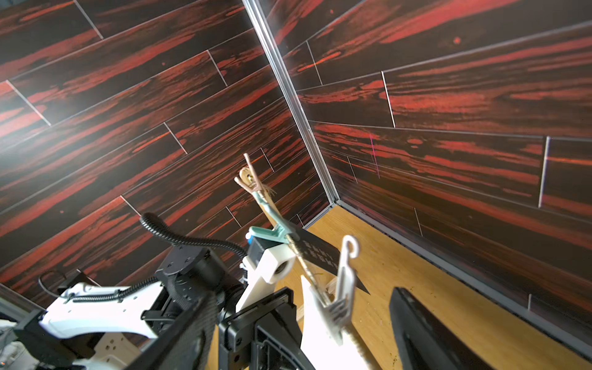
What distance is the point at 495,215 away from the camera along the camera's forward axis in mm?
374

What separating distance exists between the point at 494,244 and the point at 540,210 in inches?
5.14

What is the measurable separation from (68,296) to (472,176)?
2.301 feet

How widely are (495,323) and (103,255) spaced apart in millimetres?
1091

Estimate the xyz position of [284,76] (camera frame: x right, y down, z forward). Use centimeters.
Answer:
(-5.7, -37.2, 77.5)

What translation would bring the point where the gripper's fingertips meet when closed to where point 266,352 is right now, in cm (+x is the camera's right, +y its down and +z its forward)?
(-3.6, 11.6, 12.4)

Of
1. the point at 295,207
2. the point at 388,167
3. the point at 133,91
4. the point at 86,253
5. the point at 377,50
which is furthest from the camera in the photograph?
the point at 295,207

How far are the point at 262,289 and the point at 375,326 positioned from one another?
424 mm

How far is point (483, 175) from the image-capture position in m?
0.351

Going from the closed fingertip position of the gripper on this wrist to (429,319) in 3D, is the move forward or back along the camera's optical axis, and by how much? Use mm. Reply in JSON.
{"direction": "back", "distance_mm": 23}

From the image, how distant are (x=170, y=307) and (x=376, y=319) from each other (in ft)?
1.562

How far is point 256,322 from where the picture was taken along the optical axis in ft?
0.738

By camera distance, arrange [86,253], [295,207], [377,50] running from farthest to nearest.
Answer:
[295,207] > [86,253] > [377,50]

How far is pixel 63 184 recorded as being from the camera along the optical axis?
1.971 feet

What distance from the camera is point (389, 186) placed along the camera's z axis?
595mm

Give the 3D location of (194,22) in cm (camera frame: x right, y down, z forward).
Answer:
(-32.7, -46.5, 64.2)

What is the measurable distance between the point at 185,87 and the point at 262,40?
11.97 inches

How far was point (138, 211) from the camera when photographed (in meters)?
0.700

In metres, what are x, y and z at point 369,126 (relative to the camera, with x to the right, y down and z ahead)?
(0.176, -0.134, 0.524)

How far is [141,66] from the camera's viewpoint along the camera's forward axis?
24.11 inches

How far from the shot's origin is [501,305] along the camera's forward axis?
1.493 ft

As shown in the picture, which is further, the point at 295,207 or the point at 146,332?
the point at 295,207

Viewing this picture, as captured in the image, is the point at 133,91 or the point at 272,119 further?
the point at 272,119

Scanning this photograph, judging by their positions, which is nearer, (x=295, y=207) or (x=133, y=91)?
(x=133, y=91)

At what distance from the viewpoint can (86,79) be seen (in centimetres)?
56.9

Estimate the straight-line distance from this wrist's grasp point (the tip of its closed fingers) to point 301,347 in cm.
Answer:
16.0

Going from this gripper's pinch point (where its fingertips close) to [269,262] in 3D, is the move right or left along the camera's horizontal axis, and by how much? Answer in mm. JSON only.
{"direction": "left", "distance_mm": 33}
